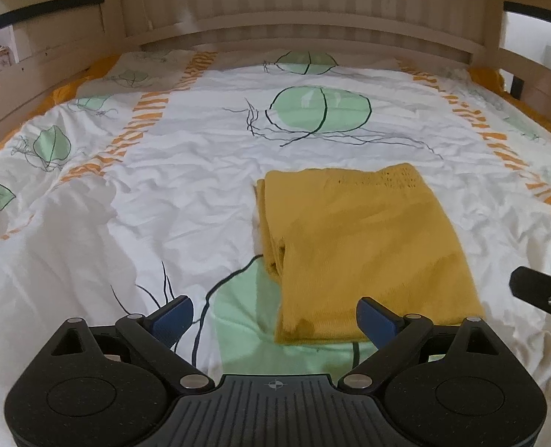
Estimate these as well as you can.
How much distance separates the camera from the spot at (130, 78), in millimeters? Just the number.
748

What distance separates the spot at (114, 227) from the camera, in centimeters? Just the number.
30.3

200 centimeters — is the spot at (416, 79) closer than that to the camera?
Yes.

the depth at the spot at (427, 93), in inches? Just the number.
24.2

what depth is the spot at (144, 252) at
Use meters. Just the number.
0.269

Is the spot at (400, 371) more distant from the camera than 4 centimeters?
Yes.

